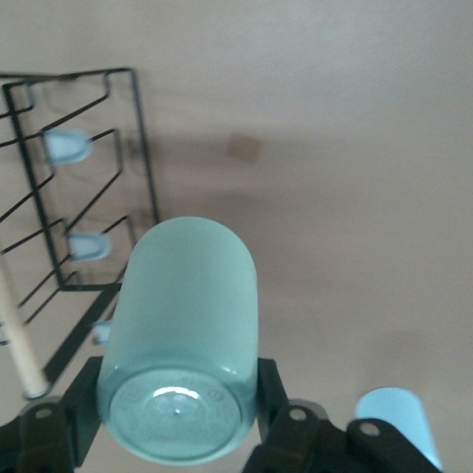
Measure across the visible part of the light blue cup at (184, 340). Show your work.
Real size ≈ 5.4 cm
Edge pixels: (110, 336), (257, 344)
Apparent size = √((257 − 110)² + (344 − 336)²) = 147 px
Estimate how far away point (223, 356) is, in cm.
12.5
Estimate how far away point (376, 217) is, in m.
0.377
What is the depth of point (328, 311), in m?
0.424
